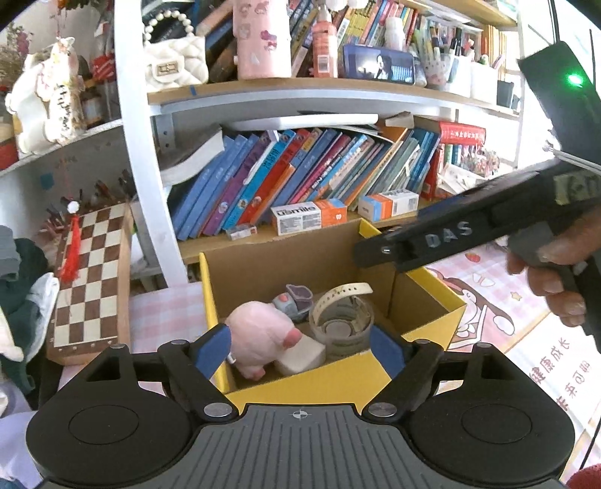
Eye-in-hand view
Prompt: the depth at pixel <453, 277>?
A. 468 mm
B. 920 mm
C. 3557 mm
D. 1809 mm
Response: A. 468 mm

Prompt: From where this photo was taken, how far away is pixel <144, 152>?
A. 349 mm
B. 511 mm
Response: A. 349 mm

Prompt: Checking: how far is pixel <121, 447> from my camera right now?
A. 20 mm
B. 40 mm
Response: B. 40 mm

